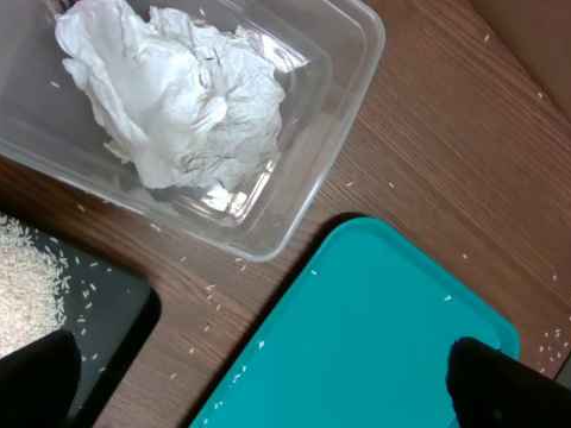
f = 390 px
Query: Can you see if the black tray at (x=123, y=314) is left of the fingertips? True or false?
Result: True.
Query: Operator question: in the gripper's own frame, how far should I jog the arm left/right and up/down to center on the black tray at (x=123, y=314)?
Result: Left by 12.7 centimetres / down by 15.9 centimetres.
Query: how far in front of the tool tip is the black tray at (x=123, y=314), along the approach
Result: About 19.9 centimetres.
